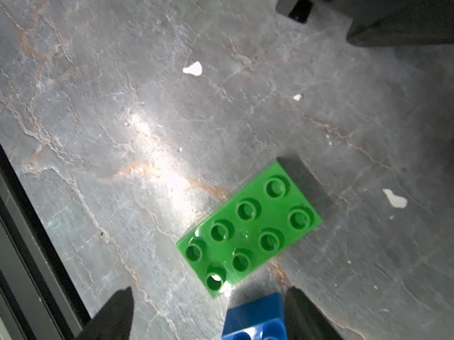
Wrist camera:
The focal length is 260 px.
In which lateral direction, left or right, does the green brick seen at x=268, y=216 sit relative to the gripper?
right
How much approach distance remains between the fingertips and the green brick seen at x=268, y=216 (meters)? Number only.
0.031
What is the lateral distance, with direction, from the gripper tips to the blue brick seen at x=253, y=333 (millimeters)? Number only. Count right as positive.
20
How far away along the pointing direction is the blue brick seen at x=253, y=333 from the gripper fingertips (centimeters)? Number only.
1.3
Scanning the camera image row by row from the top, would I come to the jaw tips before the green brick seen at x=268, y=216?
no
